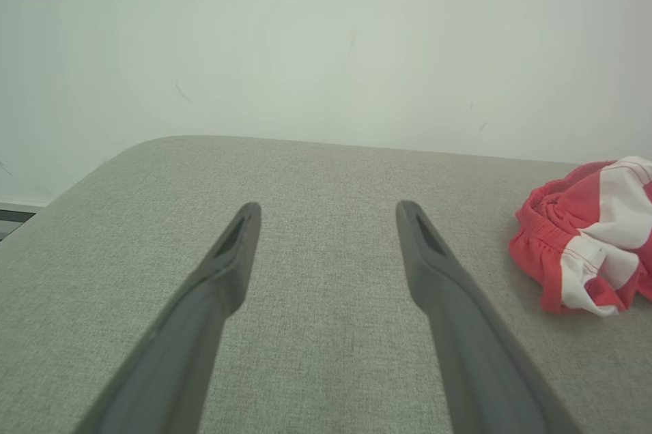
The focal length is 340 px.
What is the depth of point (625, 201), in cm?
23.6
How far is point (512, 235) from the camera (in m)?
0.310
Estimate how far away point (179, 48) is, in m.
0.590
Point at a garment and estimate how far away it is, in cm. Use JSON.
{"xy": [629, 233], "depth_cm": 22.6}
